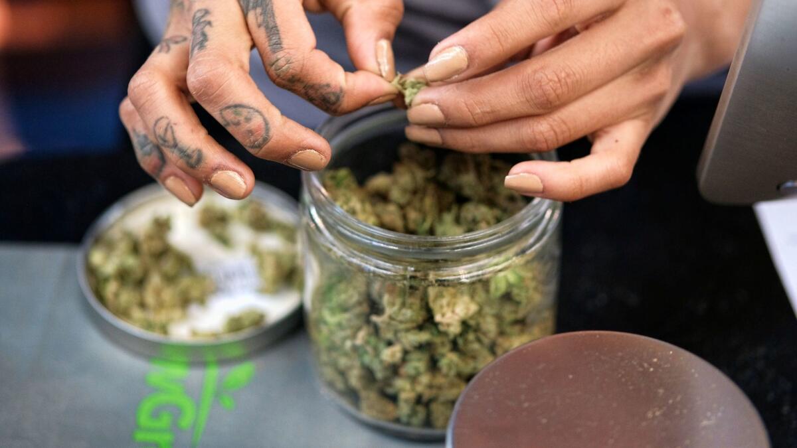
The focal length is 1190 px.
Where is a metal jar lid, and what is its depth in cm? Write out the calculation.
Pixel: (168, 342)
Endpoints: (79, 257), (299, 321)
Apparent size = sqrt((299 - 79)**2 + (321 - 257)**2) = 229 px
Physical size ~ 9.0 cm
Depth = focal length * physical size / apparent size = 1190 * 9.0 / 229 = 46.8 cm
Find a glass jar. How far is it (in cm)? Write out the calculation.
Pixel: (416, 292)
Endpoints: (337, 119), (459, 392)
Apparent size = sqrt((459 - 337)**2 + (392 - 119)**2) = 299 px
Physical size ~ 10.3 cm
Depth = focal length * physical size / apparent size = 1190 * 10.3 / 299 = 41.0 cm
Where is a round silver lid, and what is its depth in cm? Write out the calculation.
Pixel: (602, 399)
Endpoints: (461, 396), (750, 403)
Apparent size = sqrt((750 - 461)**2 + (403 - 396)**2) = 289 px
Physical size ~ 8.5 cm
Depth = focal length * physical size / apparent size = 1190 * 8.5 / 289 = 35.0 cm
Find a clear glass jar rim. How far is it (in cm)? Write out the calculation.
Pixel: (412, 241)
Endpoints: (304, 172), (541, 239)
Apparent size = sqrt((541 - 304)**2 + (239 - 172)**2) = 246 px
Physical size ~ 8.2 cm
Depth = focal length * physical size / apparent size = 1190 * 8.2 / 246 = 39.7 cm
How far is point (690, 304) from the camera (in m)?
0.480
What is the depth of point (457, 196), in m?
0.436
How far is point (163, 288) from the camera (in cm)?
48.1
